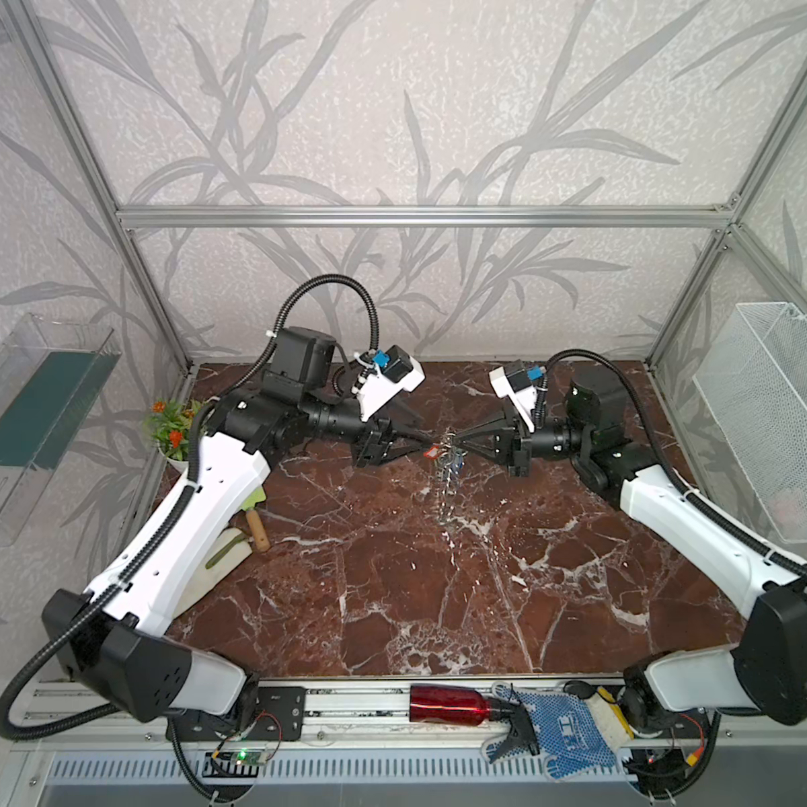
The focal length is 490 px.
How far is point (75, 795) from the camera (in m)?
0.698
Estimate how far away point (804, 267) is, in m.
0.833
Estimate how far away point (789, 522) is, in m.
0.742
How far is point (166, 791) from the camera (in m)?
0.700
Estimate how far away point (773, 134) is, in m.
0.856
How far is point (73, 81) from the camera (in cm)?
80.5
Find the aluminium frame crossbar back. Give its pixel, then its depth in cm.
(675, 216), 97.7 cm
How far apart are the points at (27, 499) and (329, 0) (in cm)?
81.3
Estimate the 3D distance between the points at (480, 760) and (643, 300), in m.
0.995
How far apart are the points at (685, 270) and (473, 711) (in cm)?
99.1
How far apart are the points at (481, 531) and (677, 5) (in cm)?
90.5
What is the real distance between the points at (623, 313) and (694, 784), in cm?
91.5
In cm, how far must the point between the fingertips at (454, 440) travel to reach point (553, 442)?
13.6
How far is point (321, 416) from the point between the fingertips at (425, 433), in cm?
15.1
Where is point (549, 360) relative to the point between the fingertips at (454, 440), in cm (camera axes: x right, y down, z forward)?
12.6, -11.1, -3.4
